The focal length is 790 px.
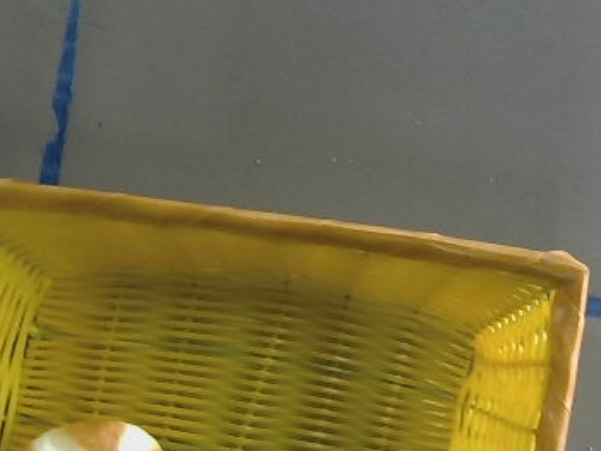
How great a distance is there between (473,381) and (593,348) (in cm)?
6.3

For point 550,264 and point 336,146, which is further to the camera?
point 336,146

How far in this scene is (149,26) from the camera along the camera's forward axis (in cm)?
41.6

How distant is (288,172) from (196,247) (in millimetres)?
70

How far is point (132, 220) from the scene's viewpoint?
34.1 centimetres

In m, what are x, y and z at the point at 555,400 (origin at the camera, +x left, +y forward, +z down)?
(-0.105, 0.317, 0.072)

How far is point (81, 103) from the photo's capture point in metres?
0.418

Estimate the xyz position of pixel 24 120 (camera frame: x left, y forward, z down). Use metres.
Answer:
(0.138, 0.421, -0.053)

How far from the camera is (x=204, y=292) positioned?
1.286 ft

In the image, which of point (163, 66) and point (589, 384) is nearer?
point (589, 384)

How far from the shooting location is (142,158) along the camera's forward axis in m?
0.411

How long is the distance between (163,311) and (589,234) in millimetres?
213

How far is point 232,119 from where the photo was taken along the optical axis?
0.408 m

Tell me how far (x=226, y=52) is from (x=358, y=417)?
194mm

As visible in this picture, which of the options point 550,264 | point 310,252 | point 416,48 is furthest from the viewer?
point 416,48

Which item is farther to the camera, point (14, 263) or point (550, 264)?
point (14, 263)

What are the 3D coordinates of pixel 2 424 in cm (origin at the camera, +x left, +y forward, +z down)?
(14.3, 40.1, 9.6)

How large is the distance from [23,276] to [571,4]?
11.75 inches

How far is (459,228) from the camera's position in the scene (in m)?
0.389

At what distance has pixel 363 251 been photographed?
1.088 ft

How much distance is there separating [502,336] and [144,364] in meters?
0.171

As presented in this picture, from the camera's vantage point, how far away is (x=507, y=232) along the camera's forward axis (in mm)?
386

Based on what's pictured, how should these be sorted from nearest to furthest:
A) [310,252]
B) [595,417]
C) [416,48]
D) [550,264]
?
[550,264] < [310,252] < [595,417] < [416,48]
